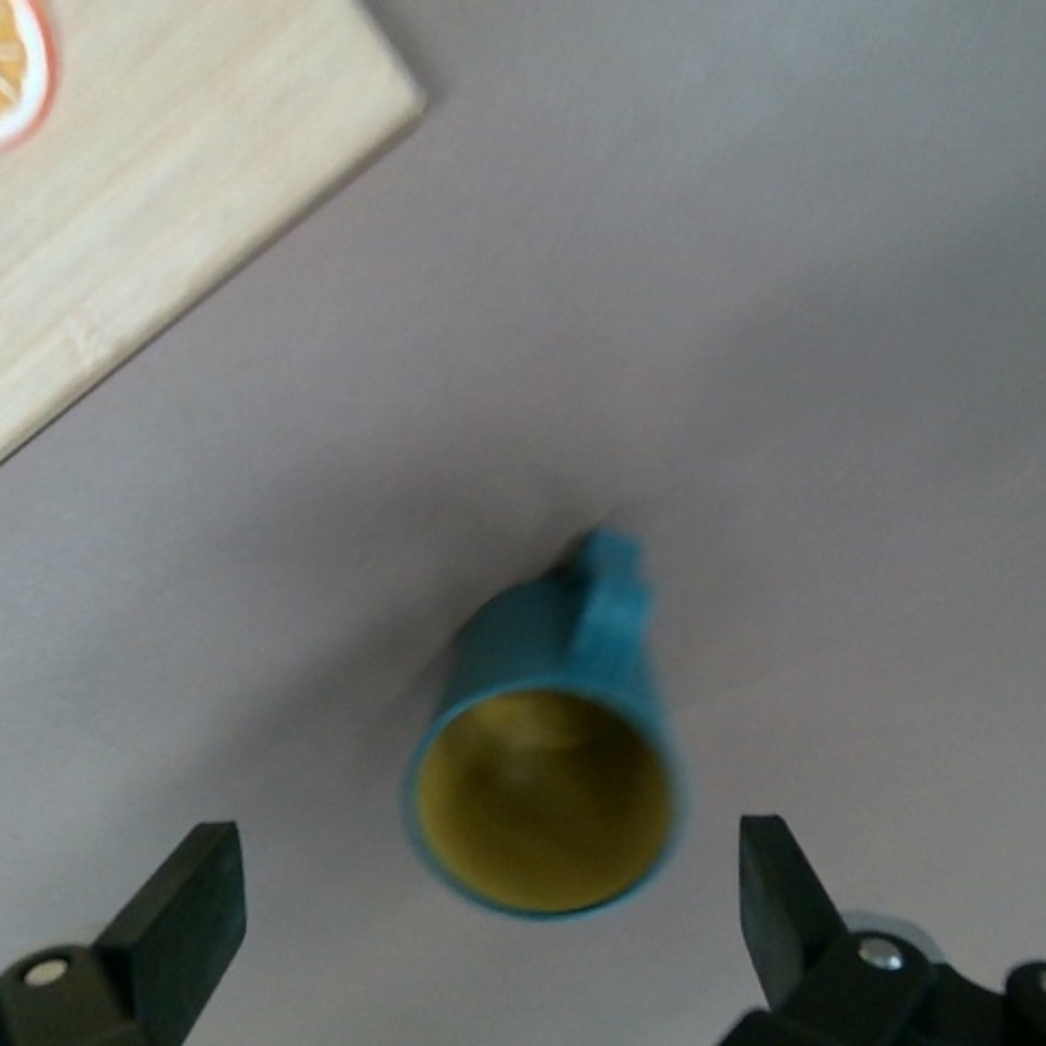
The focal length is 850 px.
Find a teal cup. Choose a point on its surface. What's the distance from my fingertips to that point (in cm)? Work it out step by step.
Where the fingertips would meet: pixel (492, 833), depth ~ 16.4 cm
Teal cup: pixel (545, 772), depth ~ 32.7 cm
Forward = object depth - fingertip depth = 32.7 - 16.4 = 16.3 cm
Right of the fingertips ~ 1.0 cm
Down from the fingertips ~ 3.6 cm
Straight-line distance = sqrt(forward**2 + right**2 + down**2) = sqrt(16.3**2 + 1.0**2 + 3.6**2) = 16.7 cm
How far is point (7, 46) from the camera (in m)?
0.26
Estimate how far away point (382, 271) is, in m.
0.30
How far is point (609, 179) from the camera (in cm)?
28.7
